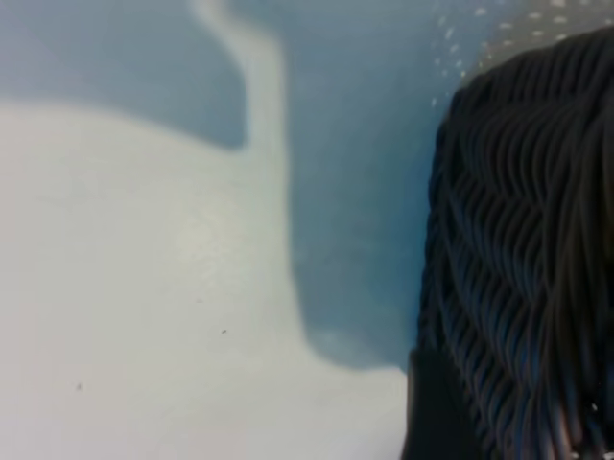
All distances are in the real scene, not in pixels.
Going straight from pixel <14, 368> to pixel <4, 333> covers 10 mm.
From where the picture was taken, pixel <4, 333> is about 110 mm away.
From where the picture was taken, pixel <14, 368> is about 114 mm away.
